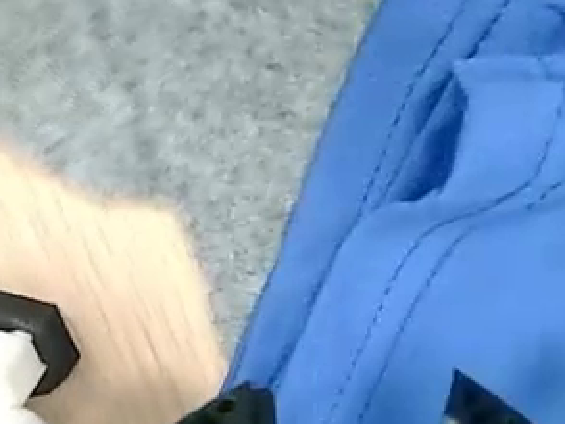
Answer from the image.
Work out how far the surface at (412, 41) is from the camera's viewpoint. Its depth is about 14.9 cm.
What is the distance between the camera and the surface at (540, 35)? It's roughly 14.5 cm from the lens.
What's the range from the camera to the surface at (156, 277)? The camera is 17.5 cm from the surface at (156, 277).
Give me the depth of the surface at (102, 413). 19.3 cm or so.
